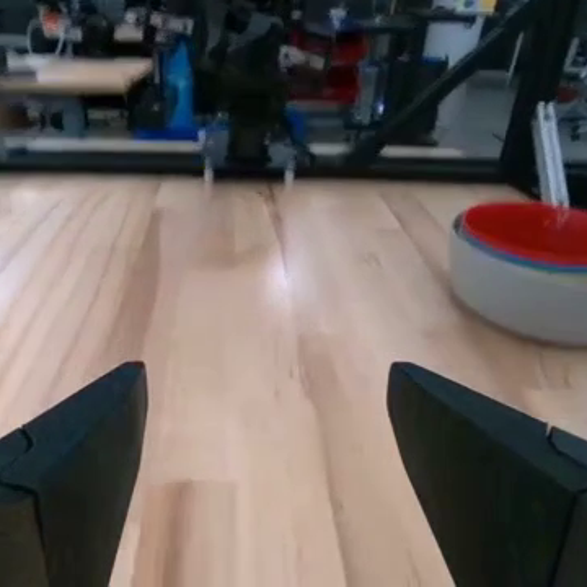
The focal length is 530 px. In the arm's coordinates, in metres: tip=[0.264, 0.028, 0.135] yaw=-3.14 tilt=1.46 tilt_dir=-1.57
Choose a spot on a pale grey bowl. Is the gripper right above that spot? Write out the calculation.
Pale grey bowl: pixel (560, 302)
Spot straight below the gripper: below the image
Gap right in the image ≈ 0.222 m
Gap up in the image ≈ 0.235 m
Image right, in the arm's axes = (cos(yaw), sin(yaw)) = (cos(-3.14), sin(-3.14)) = (-1.000, -0.002)
Image up, in the arm's axes = (-sin(yaw), cos(yaw)) = (0.002, -1.000)
Move = gap right × image right + gap up × image up = 0.222 × (-1.000, -0.002) + 0.235 × (0.002, -1.000) = (-0.222, -0.235) m
Goal = tip + move = (0.264, 0.028) + (-0.222, -0.235) = (0.042, -0.207) m
Distance to move = √((-0.222)² + (-0.235)²) = 0.323 m
Lined up (within 0.02 m)? 0.323 ≥ 0.02, so no
